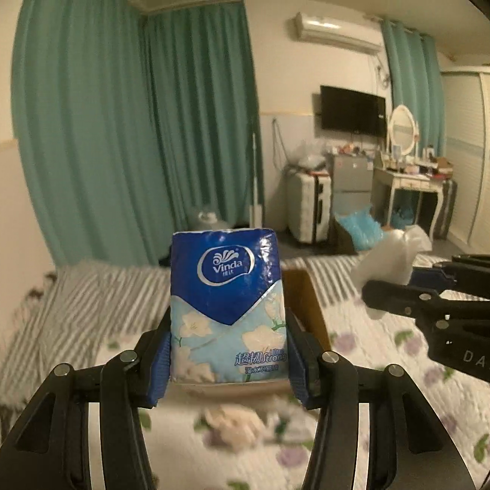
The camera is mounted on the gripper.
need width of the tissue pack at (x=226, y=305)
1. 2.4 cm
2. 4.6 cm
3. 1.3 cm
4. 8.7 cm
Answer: 2
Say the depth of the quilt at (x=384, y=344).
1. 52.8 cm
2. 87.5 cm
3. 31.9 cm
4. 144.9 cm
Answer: 3
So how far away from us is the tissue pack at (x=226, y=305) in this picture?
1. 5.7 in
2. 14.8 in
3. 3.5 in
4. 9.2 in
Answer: 3
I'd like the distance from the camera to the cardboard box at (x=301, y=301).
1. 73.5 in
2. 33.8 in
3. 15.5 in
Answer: 3
